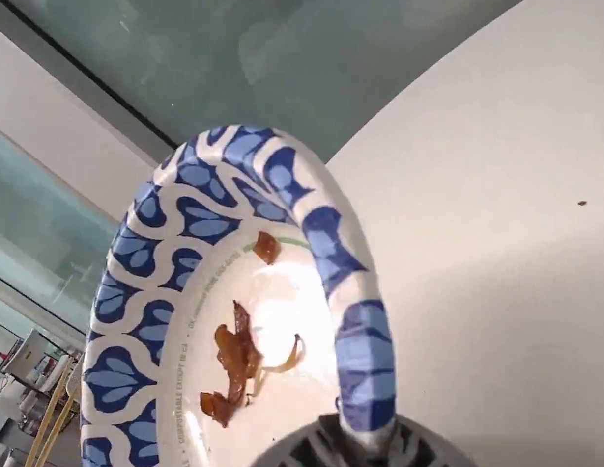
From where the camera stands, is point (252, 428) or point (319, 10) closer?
point (252, 428)
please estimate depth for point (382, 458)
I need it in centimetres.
9.9
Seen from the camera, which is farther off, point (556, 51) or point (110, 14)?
point (110, 14)
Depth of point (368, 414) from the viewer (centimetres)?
9.9
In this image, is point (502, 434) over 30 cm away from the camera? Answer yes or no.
No
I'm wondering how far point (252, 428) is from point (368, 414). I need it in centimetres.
10.0
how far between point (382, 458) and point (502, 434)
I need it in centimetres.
12.6
